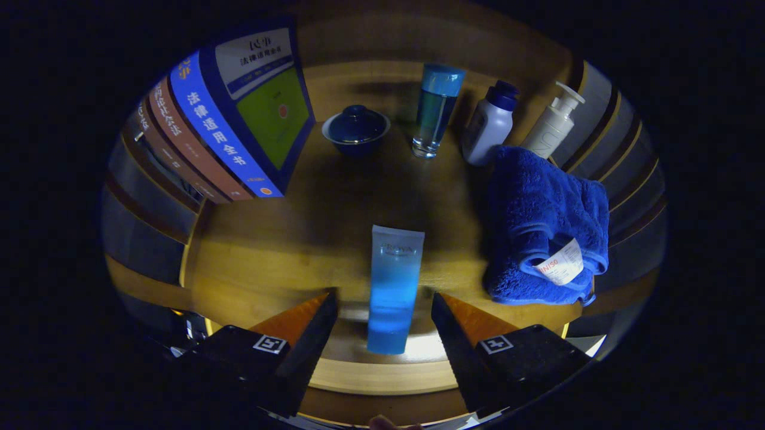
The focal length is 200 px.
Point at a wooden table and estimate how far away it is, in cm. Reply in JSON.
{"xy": [268, 251], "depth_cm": 17.6}
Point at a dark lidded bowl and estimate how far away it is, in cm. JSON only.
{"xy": [357, 129], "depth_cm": 18.2}
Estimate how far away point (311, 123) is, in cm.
24.5
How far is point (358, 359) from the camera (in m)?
0.135
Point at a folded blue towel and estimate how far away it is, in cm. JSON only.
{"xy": [547, 230], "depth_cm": 11.0}
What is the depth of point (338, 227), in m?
0.190
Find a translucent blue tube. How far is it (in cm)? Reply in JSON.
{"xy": [392, 288], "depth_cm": 14.0}
